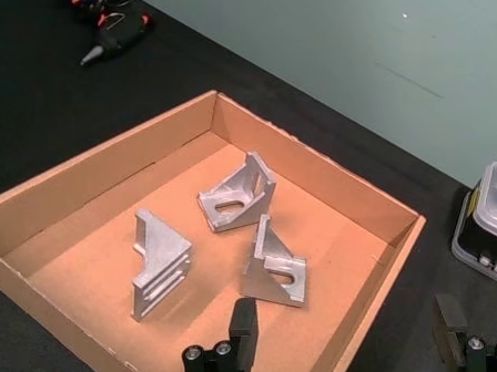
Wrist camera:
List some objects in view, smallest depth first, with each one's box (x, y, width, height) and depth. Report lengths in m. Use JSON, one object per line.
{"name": "silver metal bracket", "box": [132, 209, 60, 112], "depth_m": 0.232}
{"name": "silver metal bracket", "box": [242, 215, 64, 92], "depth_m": 0.286}
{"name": "silver metal bracket", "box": [199, 152, 77, 80], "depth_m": 0.324}

